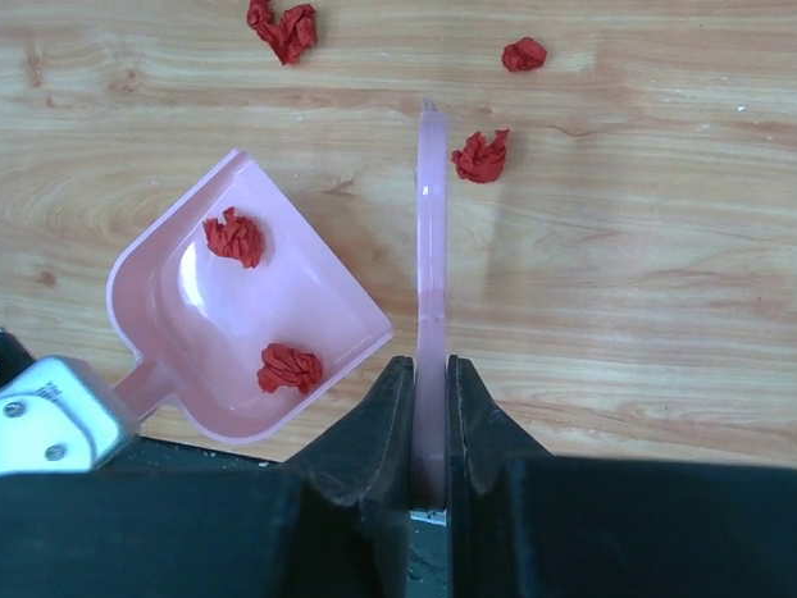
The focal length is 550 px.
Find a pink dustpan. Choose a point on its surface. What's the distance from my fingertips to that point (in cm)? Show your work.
Where the fingertips would meet: at (405, 370), depth: about 14.9 cm
Pink dustpan: at (200, 310), depth: about 34.0 cm
Forward = object depth - fingertip depth = 34.0 - 14.9 = 19.1 cm
Right of the fingertips: about -13.5 cm
Down from the fingertips: about -1.4 cm
Total distance = sqrt(forward^2 + right^2 + down^2) = sqrt(19.1^2 + (-13.5)^2 + (-1.4)^2) = 23.4 cm
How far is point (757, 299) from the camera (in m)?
0.332
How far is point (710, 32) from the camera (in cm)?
33.2
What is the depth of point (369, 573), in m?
0.066
